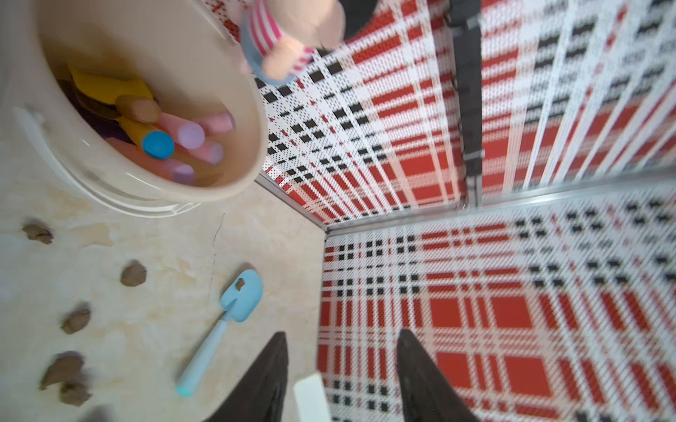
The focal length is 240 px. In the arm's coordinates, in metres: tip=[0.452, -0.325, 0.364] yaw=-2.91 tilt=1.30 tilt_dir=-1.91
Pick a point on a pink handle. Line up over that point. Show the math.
Pink handle: pixel (170, 169)
Where the gripper would land: (26, 342)
Gap right in the image ~ -0.006 m, ignoring height (the point only appears right of the landing spot because of the viewpoint)
Gap up in the image ~ 0.135 m
Image right, in the arm's axes = (cos(yaw), sin(yaw)) = (cos(-2.91), sin(-2.91)) = (-0.973, -0.230)
Image up, in the arm's axes = (-sin(yaw), cos(yaw)) = (0.230, -0.973)
Move = gap right * image right + gap up * image up = -0.006 * (-0.973, -0.230) + 0.135 * (0.230, -0.973) = (0.037, -0.130) m
Goal = tip + move = (0.452, -0.325) + (0.037, -0.130) = (0.489, -0.455) m
Distance to move = sqrt(0.037**2 + (-0.130)**2) = 0.135 m
Lined up already (within 0.02 m)? 0.135 >= 0.02, so no
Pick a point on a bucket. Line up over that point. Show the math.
Bucket: pixel (158, 41)
Where the gripper would land: (26, 342)
Gap right in the image ~ -0.049 m, ignoring height (the point only appears right of the landing spot because of the viewpoint)
Gap up in the image ~ 0.283 m
Image right, in the arm's axes = (cos(yaw), sin(yaw)) = (cos(-2.91), sin(-2.91)) = (-0.973, -0.230)
Image up, in the arm's axes = (-sin(yaw), cos(yaw)) = (0.230, -0.973)
Move = gap right * image right + gap up * image up = -0.049 * (-0.973, -0.230) + 0.283 * (0.230, -0.973) = (0.113, -0.264) m
Goal = tip + move = (0.452, -0.325) + (0.113, -0.264) = (0.565, -0.589) m
Distance to move = sqrt(0.113**2 + (-0.264)**2) = 0.287 m
Lined up already (within 0.02 m)? 0.287 >= 0.02, so no
